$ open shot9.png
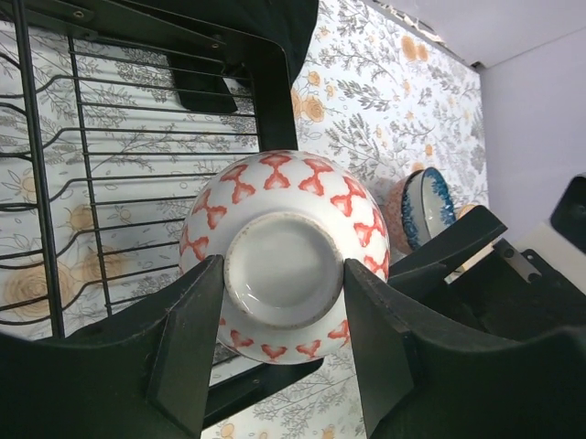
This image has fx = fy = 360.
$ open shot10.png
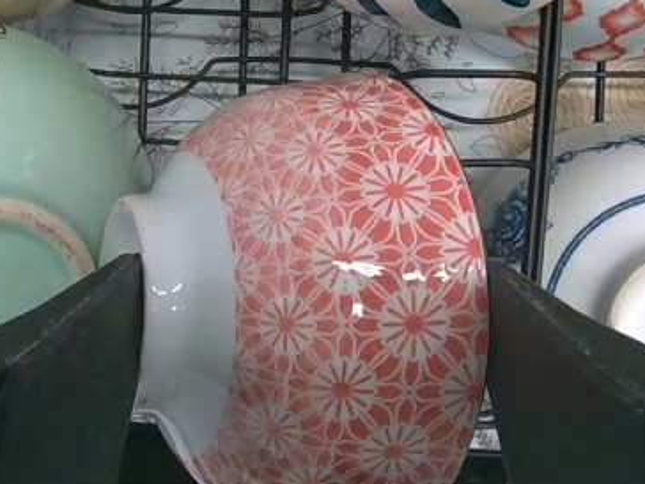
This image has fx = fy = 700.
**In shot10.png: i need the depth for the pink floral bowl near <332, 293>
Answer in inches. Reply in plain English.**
The camera depth at the pink floral bowl near <332, 293> is 5.0 in.

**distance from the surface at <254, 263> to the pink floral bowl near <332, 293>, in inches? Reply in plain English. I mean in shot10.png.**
The distance separating the surface at <254, 263> and the pink floral bowl near <332, 293> is roughly 0.6 in.

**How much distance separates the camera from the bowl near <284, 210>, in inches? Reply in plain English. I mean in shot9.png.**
The bowl near <284, 210> has a depth from the camera of 5.9 in.

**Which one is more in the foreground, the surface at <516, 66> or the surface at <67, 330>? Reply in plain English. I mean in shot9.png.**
Of the surface at <516, 66> and the surface at <67, 330>, the lower depth value goes to the surface at <67, 330>.

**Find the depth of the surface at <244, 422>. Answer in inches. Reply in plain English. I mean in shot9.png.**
Looking through the camera, the surface at <244, 422> is about 13.0 in away.

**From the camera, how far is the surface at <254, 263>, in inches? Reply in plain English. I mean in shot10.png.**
The camera is separated from the surface at <254, 263> by 5.1 in.

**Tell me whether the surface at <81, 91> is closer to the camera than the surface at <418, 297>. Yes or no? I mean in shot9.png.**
no

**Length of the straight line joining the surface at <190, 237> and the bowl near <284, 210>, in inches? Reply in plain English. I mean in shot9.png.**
A string stretched from the surface at <190, 237> to the bowl near <284, 210> would measure 1.8 in.

